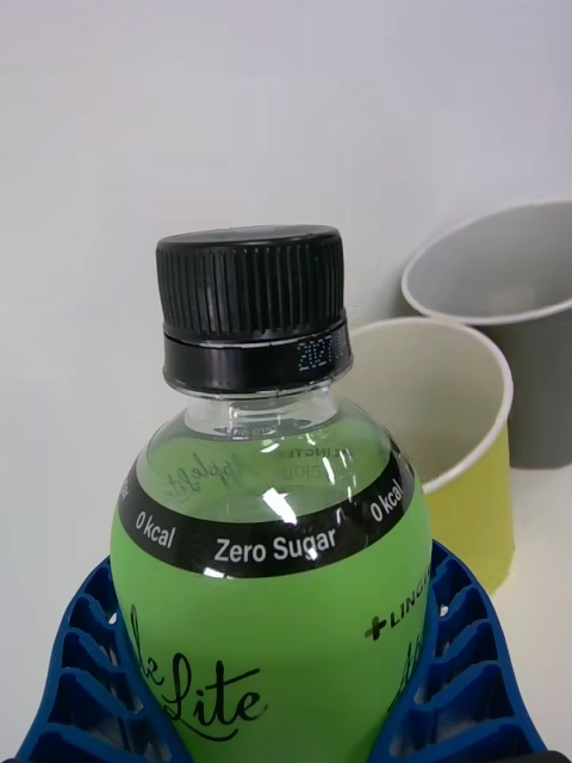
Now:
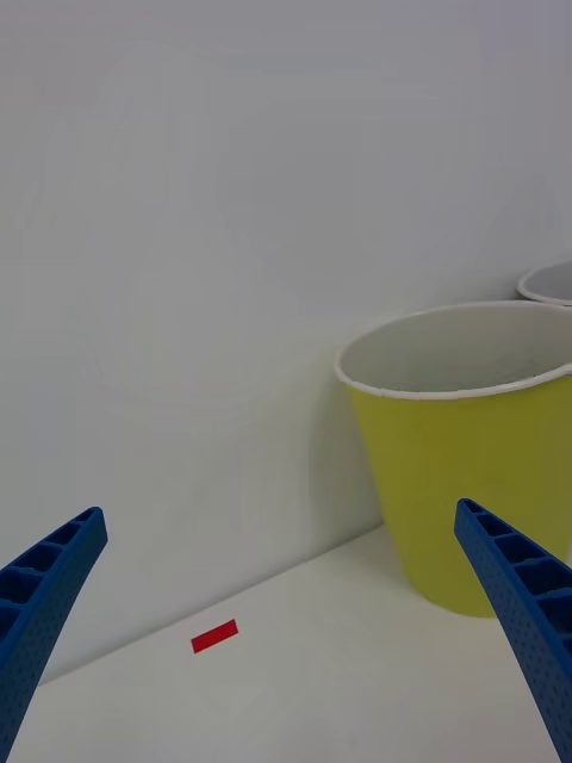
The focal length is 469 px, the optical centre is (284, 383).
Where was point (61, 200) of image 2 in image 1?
out of view
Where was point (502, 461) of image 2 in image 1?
[449, 530]
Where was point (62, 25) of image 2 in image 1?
out of view
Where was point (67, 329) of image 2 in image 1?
out of view
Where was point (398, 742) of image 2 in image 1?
out of view
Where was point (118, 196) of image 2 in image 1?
out of view
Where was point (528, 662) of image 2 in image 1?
on the gripper
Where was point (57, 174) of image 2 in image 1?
out of view
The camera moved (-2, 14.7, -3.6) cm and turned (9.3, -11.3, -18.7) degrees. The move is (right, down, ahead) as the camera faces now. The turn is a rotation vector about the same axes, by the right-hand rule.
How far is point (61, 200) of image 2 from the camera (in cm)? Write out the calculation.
In image 1: out of view, so can't triangulate
Estimated depth ≈ 34.9 cm
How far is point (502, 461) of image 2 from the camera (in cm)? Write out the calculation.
In image 1: (449, 530)
Lens distortion: small
Corrected for the turn = (449, 530) rotated by (-9.3, 11.3, 18.7) degrees = (498, 707)
Parallax in y = 707 - 461 = 246 px
Pixels from centre = 707 - 383 = 324 px
Depth = (focal length × move down - pixels from centre × move ahead) / parallax = (469 × 14.7 - 324 × (-3.6)) / 246 = (6894.3 - (-1166.4)) / 246 = 8060.7 / 246 = 32.8 cm
